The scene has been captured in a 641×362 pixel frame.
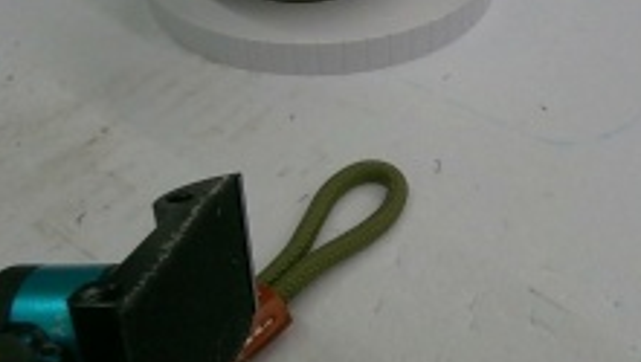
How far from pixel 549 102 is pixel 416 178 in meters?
0.070

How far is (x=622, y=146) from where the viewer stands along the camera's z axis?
0.227 meters

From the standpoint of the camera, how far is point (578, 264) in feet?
0.624

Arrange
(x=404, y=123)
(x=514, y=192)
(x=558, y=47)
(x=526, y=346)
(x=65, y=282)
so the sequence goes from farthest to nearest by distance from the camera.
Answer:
(x=558, y=47) > (x=404, y=123) > (x=514, y=192) > (x=526, y=346) > (x=65, y=282)

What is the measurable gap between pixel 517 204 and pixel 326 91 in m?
0.095

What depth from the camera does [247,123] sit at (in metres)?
0.254

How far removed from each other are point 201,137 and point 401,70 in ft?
0.286

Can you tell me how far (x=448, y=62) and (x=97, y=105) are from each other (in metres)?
0.143

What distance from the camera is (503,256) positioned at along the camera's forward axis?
196 millimetres

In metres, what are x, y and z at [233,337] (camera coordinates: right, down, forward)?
(-0.014, 0.025, 0.103)

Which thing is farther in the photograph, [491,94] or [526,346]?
[491,94]

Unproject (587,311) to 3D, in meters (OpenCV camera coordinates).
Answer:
(0.080, 0.039, 0.178)

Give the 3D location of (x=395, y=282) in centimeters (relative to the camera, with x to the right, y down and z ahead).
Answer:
(2.4, 3.1, 19.3)

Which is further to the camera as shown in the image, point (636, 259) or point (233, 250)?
point (636, 259)

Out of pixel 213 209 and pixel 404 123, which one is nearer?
pixel 213 209

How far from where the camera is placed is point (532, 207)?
0.688 feet

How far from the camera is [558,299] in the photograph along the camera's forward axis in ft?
0.596

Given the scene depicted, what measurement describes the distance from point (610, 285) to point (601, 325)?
0.052 ft

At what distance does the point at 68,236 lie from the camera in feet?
0.723

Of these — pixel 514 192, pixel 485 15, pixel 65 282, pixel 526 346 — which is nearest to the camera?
pixel 65 282

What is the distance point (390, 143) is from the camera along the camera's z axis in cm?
24.0

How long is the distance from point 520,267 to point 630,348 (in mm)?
41

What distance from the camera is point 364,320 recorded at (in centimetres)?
18.5
